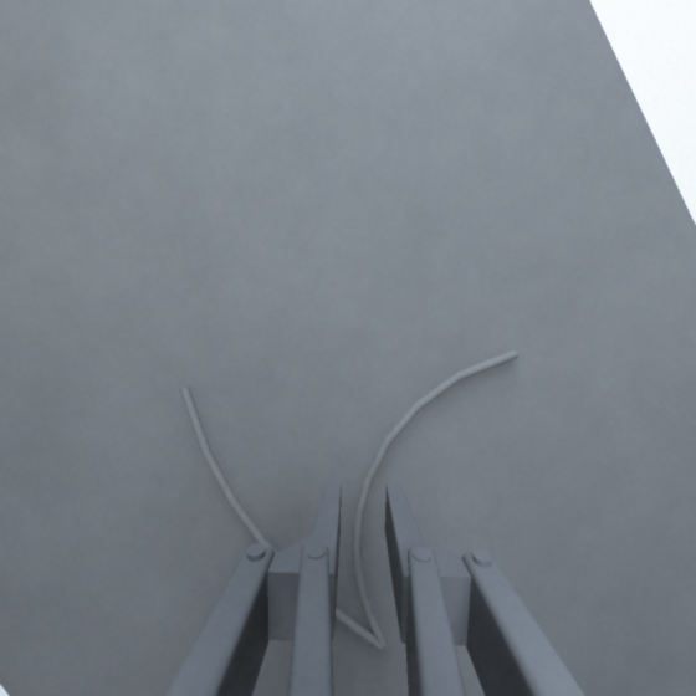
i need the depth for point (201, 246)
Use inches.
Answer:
7.6 in
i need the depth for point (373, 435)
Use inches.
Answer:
8.0 in
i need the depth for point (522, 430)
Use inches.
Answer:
7.9 in
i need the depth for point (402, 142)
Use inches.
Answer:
7.2 in
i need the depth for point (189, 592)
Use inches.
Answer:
8.7 in
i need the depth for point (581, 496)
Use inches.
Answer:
8.0 in
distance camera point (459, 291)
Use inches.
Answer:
7.5 in
